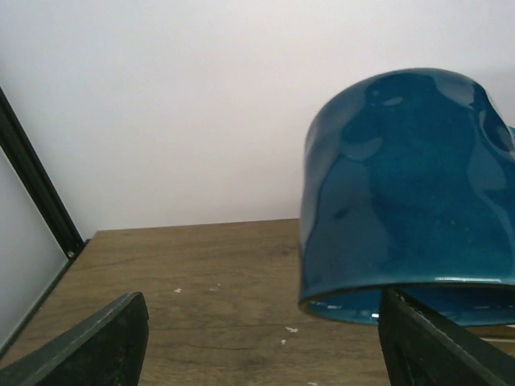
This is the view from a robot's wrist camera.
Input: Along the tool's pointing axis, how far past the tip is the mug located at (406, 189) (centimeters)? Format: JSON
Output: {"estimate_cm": 1.1}
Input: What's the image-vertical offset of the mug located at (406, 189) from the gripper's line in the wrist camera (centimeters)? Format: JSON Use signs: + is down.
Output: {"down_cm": -3.5}
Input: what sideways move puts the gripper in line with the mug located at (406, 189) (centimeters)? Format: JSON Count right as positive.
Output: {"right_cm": 4.1}
